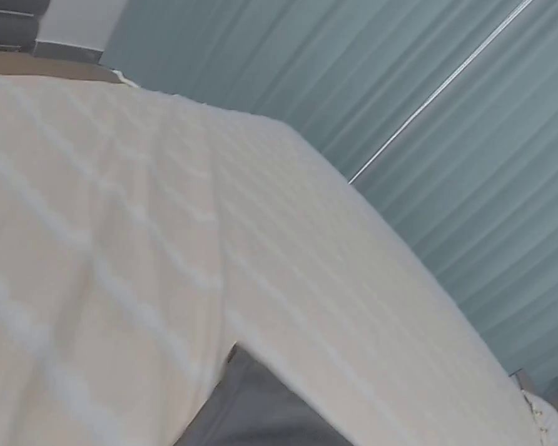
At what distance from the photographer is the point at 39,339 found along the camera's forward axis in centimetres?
14.4

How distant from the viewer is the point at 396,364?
1.421 feet

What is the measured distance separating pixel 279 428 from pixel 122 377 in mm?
123

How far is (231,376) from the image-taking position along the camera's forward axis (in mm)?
217

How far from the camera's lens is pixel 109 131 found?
1.235ft

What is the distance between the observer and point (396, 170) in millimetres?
1427

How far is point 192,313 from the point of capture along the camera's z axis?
24.2 cm

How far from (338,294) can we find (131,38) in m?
2.061

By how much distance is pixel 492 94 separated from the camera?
4.078 ft

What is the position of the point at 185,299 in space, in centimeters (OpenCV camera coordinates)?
(-7.5, 6.0, 24.8)

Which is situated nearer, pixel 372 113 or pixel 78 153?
pixel 78 153

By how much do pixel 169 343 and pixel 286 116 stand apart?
1465 mm

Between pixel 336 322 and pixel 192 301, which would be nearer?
pixel 192 301

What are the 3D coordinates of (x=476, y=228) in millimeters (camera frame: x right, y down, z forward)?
(882, -17, 1381)

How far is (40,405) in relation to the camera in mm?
119

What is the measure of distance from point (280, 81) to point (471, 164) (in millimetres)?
897

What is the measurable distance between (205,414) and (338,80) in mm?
1492

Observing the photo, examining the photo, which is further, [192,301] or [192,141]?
[192,141]

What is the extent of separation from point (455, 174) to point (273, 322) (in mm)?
1333

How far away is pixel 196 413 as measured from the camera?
0.177 m

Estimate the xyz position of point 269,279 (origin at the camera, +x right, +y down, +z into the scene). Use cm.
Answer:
(-1.0, 6.2, 35.8)

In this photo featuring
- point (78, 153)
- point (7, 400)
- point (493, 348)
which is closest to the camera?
point (7, 400)

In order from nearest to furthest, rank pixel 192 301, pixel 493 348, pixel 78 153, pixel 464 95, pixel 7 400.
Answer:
pixel 7 400, pixel 192 301, pixel 78 153, pixel 464 95, pixel 493 348
